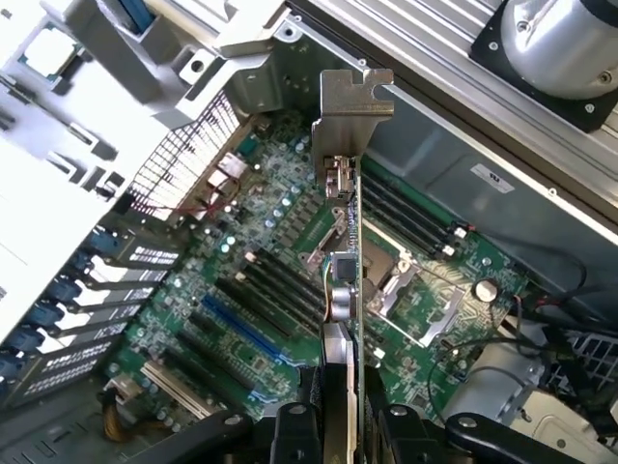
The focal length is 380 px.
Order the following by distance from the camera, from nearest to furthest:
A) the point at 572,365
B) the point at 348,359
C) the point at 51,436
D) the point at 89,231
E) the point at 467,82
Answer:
the point at 348,359, the point at 89,231, the point at 51,436, the point at 572,365, the point at 467,82

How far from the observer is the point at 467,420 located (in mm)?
93

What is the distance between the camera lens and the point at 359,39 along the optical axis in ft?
0.767

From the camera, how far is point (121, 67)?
0.351 meters

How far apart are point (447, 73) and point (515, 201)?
208 mm

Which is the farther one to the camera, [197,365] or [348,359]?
[197,365]

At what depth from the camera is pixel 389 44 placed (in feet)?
1.367

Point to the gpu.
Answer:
(344, 280)

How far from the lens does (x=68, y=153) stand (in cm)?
40.4

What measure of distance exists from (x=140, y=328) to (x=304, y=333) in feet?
0.528

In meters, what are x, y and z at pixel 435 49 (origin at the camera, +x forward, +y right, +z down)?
(0.416, 0.140, -0.206)

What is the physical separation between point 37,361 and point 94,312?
0.047 meters

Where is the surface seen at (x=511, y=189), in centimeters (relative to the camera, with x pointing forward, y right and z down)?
(26.2, 14.1, -3.2)

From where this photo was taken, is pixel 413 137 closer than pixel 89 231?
No

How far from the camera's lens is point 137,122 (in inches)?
16.08

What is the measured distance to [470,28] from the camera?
0.418 meters

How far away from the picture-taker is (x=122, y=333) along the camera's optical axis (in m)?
0.367

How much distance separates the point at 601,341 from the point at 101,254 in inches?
16.20
